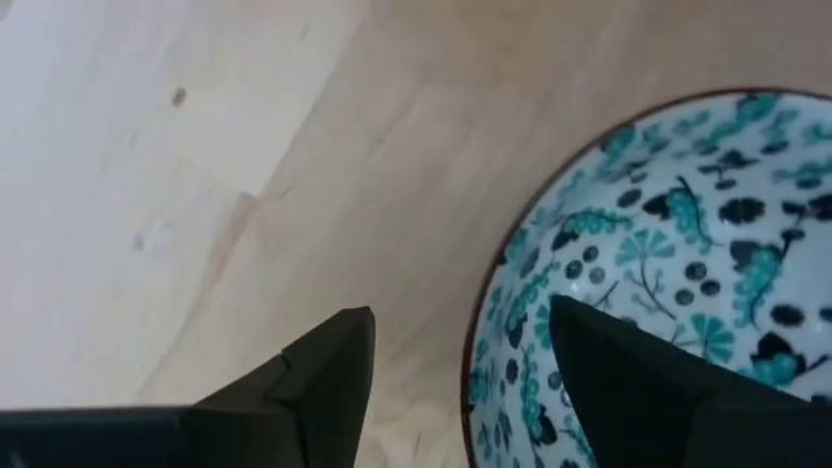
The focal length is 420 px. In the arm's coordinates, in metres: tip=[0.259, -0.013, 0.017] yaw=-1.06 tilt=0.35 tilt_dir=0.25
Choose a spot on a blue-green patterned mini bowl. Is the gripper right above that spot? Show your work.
Blue-green patterned mini bowl: pixel (674, 232)
Spot straight below the gripper: (458, 311)
Offset right in the image ~ 0.066 m
Offset up in the image ~ 0.020 m
Image right, in the arm's axes = (cos(yaw), sin(yaw)) = (cos(-1.06), sin(-1.06)) = (0.489, -0.872)
Image up, in the arm's axes = (-sin(yaw), cos(yaw)) = (0.872, 0.489)
Move = offset right * image right + offset up * image up = 0.066 * (0.489, -0.872) + 0.020 * (0.872, 0.489) = (0.050, -0.048) m
Goal = tip + move = (0.259, -0.013) + (0.050, -0.048) = (0.309, -0.061) m
Length of the move = sqrt(0.050**2 + (-0.048)**2) = 0.069 m
Lined up (within 0.02 m)? 0.069 >= 0.02, so no
